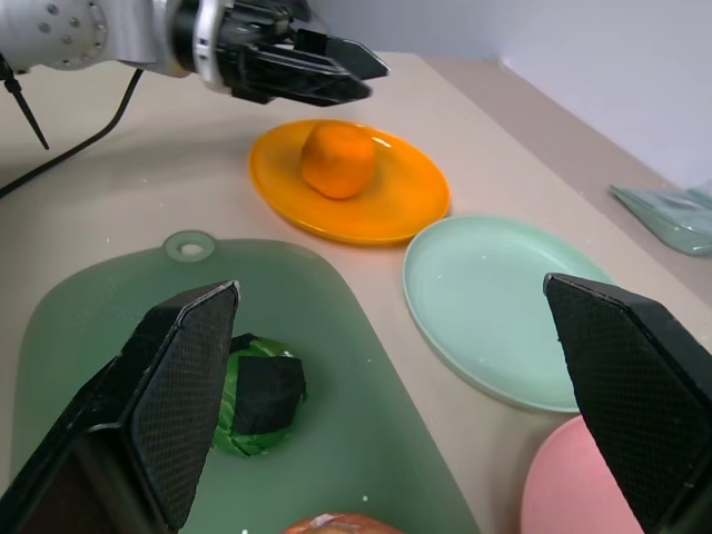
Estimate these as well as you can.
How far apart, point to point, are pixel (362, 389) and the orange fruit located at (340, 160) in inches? Just about 8.0 inches.
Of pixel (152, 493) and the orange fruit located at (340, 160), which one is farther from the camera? I'd go with the orange fruit located at (340, 160).
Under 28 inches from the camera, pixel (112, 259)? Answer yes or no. Yes.
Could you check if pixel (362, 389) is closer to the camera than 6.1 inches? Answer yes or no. No.
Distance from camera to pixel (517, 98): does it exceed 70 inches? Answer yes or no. No.
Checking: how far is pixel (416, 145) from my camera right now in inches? I'd say 20.8 inches.
